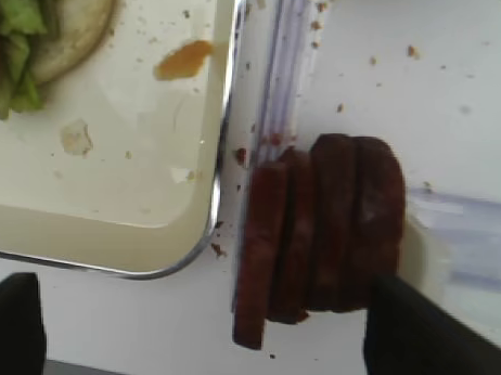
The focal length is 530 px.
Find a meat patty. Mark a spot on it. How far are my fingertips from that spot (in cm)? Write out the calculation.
Where the fingertips would meet: pixel (205, 315), depth ≈ 11.9 cm
Meat patty: pixel (264, 212), depth ≈ 14.4 cm
Forward = object depth − fingertip depth = 14.4 − 11.9 = 2.5 cm
Right of the fingertips ≈ 1.6 cm
Down from the fingertips ≈ -2.1 cm
Distance = √(forward² + right² + down²) = √(2.5² + 1.6² + (-2.1)²) = 3.6 cm
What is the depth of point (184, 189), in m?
0.21
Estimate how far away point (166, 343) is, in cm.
22.7
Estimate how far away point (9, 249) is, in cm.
19.6
